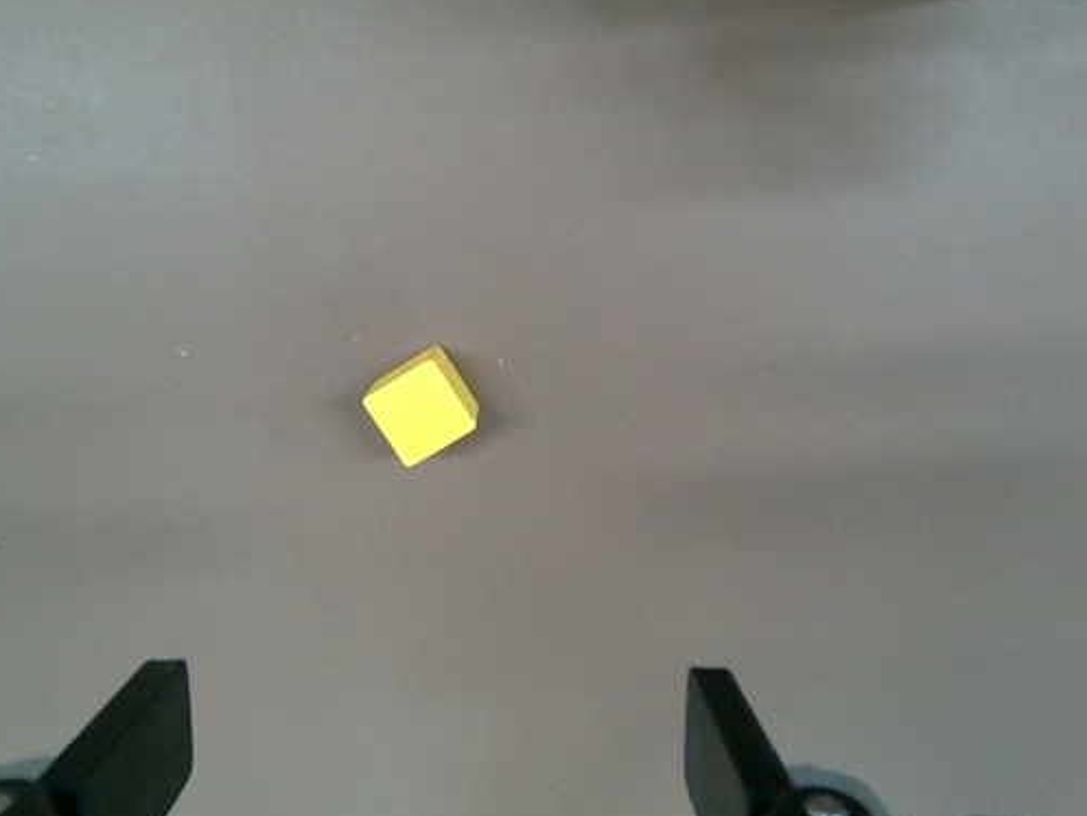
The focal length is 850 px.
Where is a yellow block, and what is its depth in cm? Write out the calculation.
Pixel: (421, 403)
Opposite edges: (380, 432), (463, 382)
Span in the image = √((463 - 380)² + (432 - 382)²) = 97 px
Real span ≈ 5.5 cm
Depth = focal length × real span / span in the image = 850 × 5.5 / 97 = 48.2 cm
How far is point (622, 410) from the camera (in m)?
0.54
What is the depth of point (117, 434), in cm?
54.5
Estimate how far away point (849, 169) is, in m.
0.51
